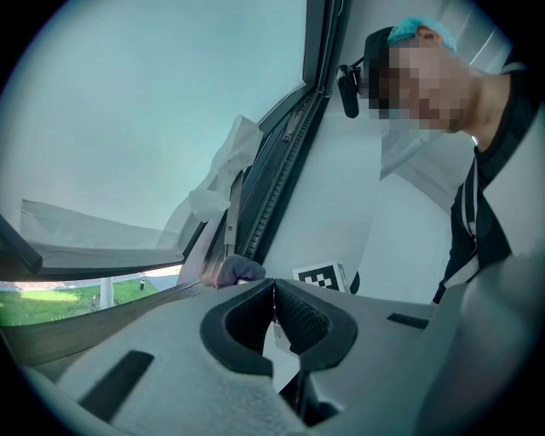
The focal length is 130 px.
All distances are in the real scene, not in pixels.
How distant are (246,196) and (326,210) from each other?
22.4 cm

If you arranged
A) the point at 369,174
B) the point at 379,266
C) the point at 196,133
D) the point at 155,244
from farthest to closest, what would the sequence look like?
1. the point at 369,174
2. the point at 379,266
3. the point at 155,244
4. the point at 196,133

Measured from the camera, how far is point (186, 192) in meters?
0.255

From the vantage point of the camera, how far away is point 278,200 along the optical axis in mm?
336

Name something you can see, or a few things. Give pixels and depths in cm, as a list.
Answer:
- cloth (237,272): 22.9 cm

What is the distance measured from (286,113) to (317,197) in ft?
0.954

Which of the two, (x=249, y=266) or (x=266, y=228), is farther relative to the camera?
(x=266, y=228)

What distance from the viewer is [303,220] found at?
34.4 centimetres

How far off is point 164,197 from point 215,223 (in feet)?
0.533

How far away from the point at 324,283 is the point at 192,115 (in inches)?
13.70

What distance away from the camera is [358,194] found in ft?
1.108

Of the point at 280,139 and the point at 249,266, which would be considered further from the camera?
the point at 280,139

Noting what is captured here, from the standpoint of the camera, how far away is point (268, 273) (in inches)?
12.96

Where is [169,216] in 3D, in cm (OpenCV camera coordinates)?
(-23.1, 0.1, 24.2)

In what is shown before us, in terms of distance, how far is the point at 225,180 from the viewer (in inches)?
10.96

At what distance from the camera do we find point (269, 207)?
0.318 meters

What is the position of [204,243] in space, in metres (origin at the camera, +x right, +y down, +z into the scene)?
(-0.201, 0.081, 0.352)

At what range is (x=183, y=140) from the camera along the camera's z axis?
0.189 meters
